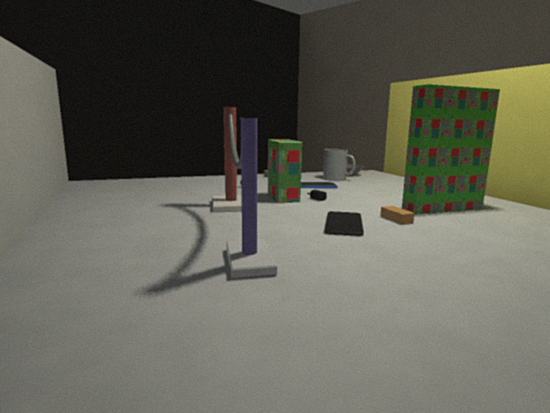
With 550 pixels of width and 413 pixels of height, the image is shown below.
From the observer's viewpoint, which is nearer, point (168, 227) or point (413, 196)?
point (168, 227)

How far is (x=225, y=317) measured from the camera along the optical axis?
40.2 cm

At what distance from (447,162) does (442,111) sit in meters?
0.12

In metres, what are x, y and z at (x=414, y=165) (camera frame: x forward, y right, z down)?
(0.845, 0.329, -0.098)

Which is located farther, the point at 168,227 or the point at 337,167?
the point at 337,167

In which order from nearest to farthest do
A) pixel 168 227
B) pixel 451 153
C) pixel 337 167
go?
pixel 168 227
pixel 451 153
pixel 337 167

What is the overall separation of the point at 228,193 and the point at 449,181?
0.53 m

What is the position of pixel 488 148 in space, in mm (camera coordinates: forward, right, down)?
(869, 526, -142)

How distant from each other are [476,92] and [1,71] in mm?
950

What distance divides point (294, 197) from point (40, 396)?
719mm

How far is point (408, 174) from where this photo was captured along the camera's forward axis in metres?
0.87

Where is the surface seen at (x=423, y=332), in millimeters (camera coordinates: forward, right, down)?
(371, 154, 130)

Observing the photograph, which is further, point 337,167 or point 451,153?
point 337,167

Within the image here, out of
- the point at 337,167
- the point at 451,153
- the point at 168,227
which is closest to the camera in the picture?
the point at 168,227

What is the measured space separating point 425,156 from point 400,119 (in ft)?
2.51

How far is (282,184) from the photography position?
0.94 meters

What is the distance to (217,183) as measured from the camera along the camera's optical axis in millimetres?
1223

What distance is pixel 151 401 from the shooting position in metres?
0.28

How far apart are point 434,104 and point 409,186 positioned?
194mm

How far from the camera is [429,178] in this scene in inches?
33.03

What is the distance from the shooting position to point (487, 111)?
843mm

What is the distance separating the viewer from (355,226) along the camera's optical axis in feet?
2.36

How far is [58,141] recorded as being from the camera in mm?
1117
